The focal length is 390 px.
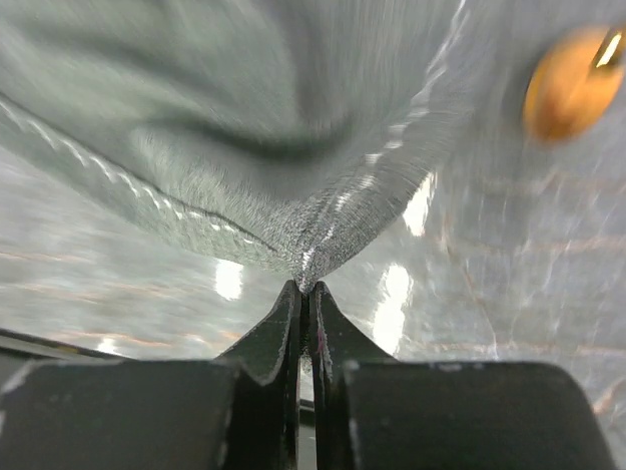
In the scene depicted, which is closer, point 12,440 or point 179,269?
point 12,440

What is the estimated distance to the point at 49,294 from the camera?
0.295 meters

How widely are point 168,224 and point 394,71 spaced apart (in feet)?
0.556

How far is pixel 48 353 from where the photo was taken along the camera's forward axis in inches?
12.35

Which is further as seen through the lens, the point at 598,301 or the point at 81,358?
the point at 81,358

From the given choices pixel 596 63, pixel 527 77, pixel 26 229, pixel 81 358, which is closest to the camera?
pixel 596 63

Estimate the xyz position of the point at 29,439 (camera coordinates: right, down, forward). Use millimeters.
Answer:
(-22, 16, 30)

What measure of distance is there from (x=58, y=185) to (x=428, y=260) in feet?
0.844

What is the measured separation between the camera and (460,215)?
239 millimetres

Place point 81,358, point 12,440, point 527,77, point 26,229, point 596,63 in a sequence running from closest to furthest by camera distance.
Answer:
1. point 12,440
2. point 596,63
3. point 527,77
4. point 26,229
5. point 81,358

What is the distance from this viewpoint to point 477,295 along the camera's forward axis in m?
0.251

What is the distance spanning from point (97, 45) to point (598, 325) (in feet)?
1.177

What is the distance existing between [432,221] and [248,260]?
12.0 centimetres

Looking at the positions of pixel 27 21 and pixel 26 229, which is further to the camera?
pixel 26 229

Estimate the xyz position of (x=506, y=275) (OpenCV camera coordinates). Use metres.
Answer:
(0.122, 0.025, 0.245)

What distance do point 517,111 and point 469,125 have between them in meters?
0.027

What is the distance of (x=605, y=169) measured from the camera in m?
0.222

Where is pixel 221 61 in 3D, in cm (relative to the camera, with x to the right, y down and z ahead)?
(-5.4, -10.3, 23.1)

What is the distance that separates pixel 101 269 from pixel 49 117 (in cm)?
10.8

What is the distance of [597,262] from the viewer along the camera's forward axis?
0.235m

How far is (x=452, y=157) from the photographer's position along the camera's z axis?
231 millimetres

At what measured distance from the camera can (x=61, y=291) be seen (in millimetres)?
293

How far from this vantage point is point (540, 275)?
242 millimetres
